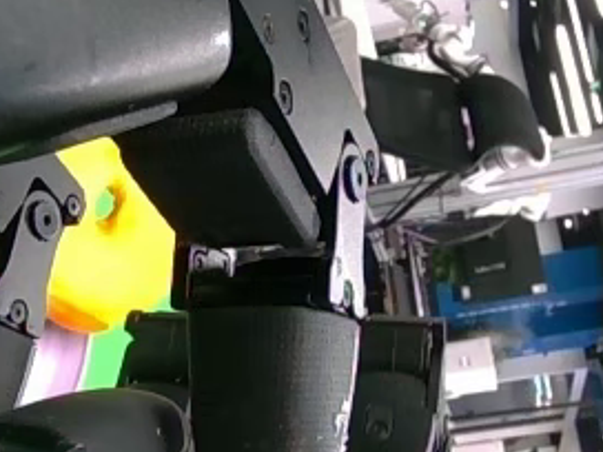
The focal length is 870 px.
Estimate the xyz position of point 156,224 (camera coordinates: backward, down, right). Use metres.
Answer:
(-0.494, 0.000, -0.083)

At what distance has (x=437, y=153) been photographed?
2.210 metres

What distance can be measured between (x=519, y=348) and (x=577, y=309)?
1.411 ft

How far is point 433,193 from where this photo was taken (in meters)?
2.541

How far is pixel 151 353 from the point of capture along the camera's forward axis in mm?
222

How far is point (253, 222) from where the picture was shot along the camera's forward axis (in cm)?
11.8

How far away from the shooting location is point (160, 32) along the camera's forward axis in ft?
0.286

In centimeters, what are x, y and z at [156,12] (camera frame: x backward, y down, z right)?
(-8.7, -2.1, -1.4)

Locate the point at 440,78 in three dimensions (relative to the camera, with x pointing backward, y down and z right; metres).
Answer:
(-2.240, -0.363, 0.342)

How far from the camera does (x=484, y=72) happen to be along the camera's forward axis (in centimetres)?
236.1

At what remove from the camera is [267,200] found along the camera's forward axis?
4.50 inches

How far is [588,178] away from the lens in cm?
248.5

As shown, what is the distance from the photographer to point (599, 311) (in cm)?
546.8
